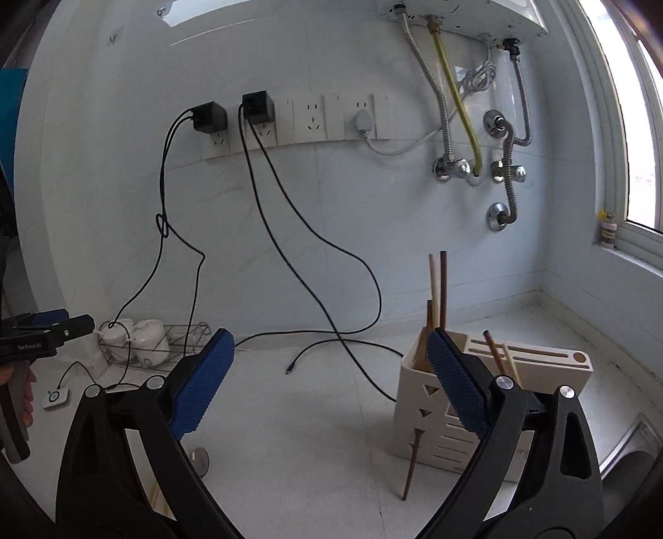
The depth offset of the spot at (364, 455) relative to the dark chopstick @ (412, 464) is 6 centimetres.
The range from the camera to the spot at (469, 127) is 36 centimetres.
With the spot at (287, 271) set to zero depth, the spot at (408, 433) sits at -25 centimetres.
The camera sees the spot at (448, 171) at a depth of 40 centimetres.
